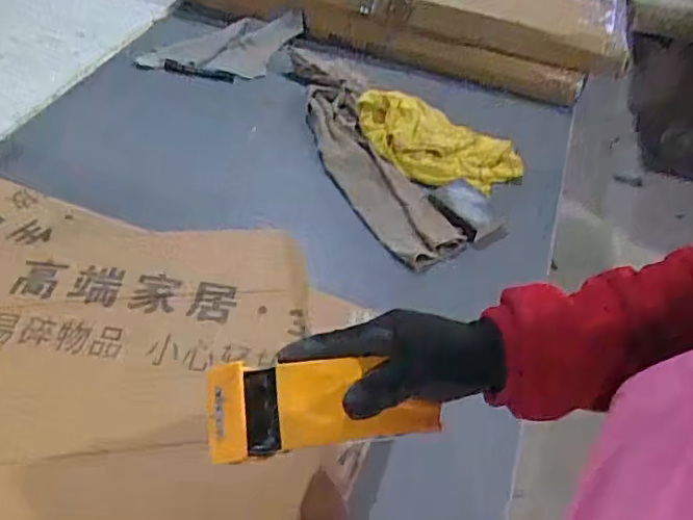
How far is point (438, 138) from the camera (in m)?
1.045
